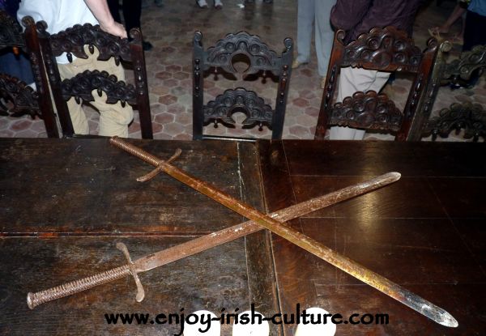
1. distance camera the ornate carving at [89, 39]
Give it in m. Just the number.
2.12
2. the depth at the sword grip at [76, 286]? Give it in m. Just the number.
1.54
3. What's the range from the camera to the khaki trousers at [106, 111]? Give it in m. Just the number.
3.01
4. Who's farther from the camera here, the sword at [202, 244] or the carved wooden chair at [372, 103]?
carved wooden chair
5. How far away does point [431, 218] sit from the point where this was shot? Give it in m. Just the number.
1.84
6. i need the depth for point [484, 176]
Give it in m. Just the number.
2.03
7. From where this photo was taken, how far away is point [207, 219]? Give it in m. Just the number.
1.78
